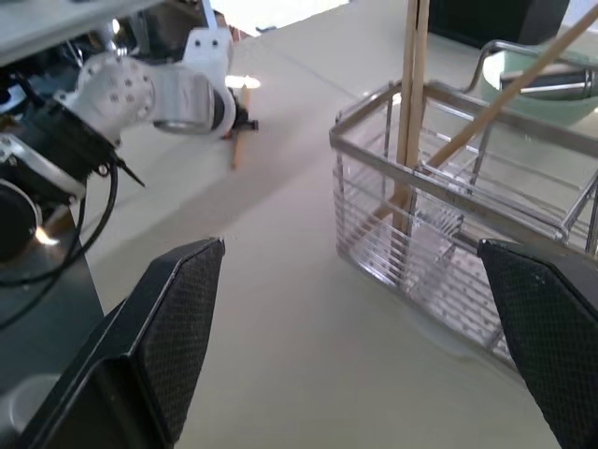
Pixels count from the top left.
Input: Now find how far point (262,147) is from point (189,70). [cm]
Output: 14.9 centimetres
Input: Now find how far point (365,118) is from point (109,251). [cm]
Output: 28.2 centimetres
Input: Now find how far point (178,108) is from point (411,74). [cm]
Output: 20.3 centimetres
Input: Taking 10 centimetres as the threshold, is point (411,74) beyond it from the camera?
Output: yes
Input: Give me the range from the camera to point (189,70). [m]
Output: 0.330 metres
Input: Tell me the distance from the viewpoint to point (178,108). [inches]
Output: 13.1 inches
